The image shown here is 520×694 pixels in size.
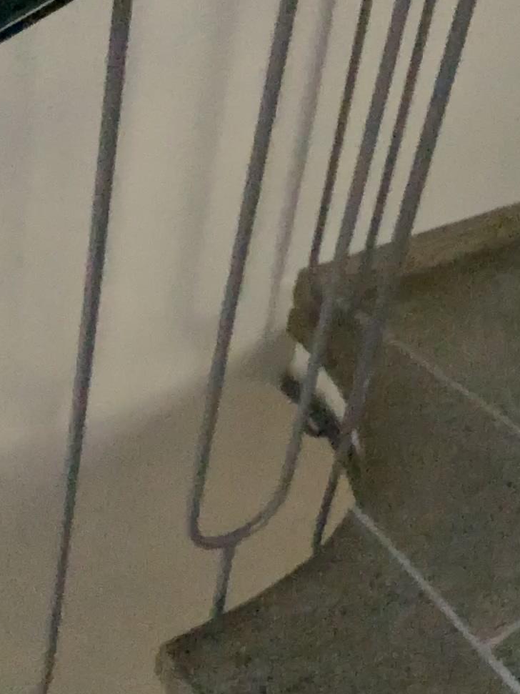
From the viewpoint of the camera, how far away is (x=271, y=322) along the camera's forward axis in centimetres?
200

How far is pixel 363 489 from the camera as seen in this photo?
5.30 ft

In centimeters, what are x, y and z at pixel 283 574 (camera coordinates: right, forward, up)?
(3, 152, -30)

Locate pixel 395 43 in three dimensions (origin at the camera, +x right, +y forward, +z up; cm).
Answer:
(16, 136, 36)

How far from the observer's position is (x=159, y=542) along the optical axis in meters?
2.09

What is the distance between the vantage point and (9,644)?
1.96 m

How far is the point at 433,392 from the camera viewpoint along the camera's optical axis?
1825mm

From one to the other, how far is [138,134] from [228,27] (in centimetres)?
19

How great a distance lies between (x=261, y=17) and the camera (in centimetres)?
160

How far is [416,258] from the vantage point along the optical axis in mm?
2172

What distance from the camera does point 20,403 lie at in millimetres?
1704

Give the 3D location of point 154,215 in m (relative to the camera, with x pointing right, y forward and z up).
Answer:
(-0.16, 1.71, 0.19)

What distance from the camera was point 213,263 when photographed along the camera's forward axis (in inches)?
71.5
